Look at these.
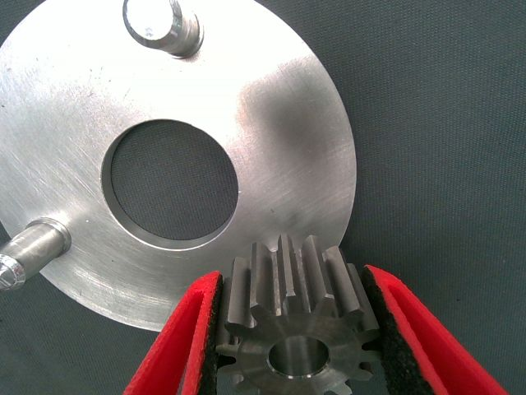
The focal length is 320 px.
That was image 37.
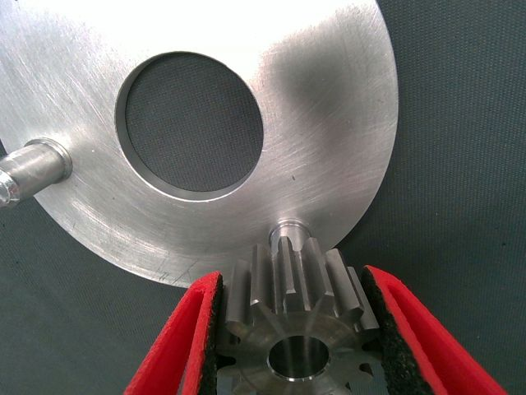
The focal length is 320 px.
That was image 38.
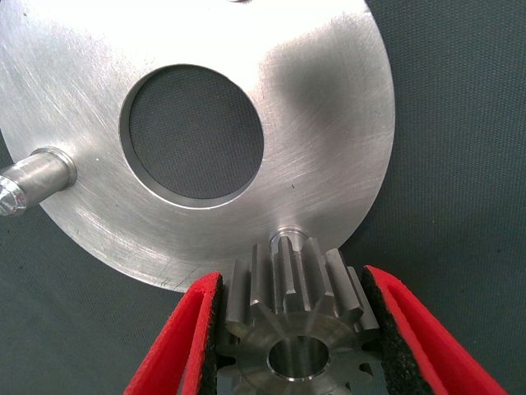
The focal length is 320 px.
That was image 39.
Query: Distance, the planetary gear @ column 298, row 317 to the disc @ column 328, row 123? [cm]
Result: Estimated: 6.2 cm.
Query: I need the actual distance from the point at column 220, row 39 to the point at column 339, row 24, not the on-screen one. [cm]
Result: Close to 3.5 cm.
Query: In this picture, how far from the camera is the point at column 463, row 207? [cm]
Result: Its depth is about 12.3 cm.
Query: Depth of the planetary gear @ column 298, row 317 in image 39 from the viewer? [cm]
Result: About 7.3 cm from the camera.
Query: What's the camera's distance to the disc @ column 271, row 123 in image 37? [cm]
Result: 11.1 cm, roughly.
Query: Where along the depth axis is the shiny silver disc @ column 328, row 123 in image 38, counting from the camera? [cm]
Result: Approximately 10.3 cm.
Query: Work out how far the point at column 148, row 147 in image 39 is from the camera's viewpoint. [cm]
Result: Around 11.6 cm.
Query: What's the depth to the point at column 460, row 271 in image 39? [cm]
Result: The point at column 460, row 271 in image 39 sits about 13.6 cm away.
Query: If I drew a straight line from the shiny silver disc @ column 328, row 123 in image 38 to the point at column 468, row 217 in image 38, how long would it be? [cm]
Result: Close to 7.0 cm.
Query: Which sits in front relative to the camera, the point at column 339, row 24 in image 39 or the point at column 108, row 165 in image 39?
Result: the point at column 339, row 24 in image 39
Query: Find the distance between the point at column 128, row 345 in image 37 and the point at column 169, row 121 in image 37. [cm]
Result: Somewhere around 11.2 cm.
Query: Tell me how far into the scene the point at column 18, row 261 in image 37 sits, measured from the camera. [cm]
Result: 10.3 cm or so.
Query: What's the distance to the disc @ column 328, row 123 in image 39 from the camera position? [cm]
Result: Somewhere near 10.4 cm.
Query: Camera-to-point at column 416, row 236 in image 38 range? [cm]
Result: Its depth is about 12.7 cm.
